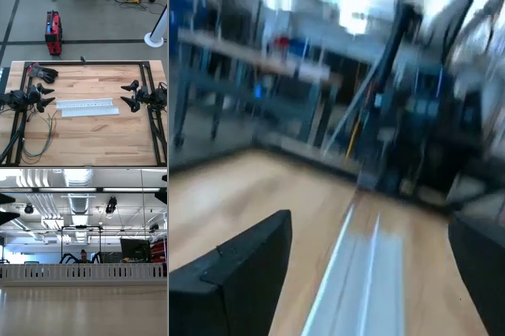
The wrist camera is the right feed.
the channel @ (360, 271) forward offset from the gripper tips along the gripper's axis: 24 centimeters
